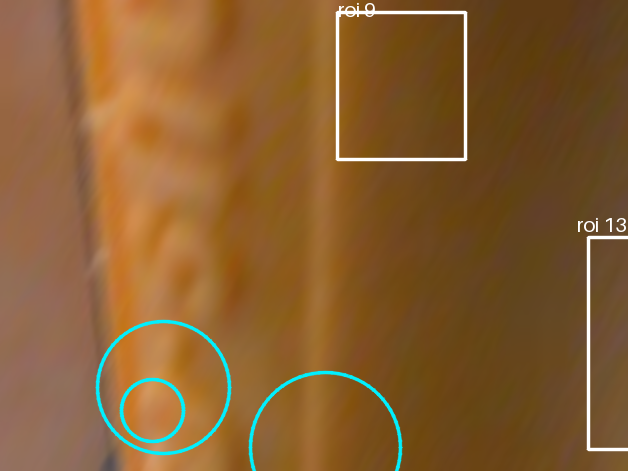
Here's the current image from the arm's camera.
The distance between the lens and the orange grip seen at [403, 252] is 4.7cm.
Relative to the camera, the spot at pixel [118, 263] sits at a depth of 6.0cm.
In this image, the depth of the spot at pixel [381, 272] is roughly 4.8cm.
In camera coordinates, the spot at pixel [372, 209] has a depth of 4.7cm.
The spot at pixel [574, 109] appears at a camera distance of 4.3cm.
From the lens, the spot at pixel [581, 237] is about 4.6cm away.
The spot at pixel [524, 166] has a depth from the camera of 4.4cm.
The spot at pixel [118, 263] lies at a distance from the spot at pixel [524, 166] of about 2.9cm.
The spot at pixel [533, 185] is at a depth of 4.5cm.
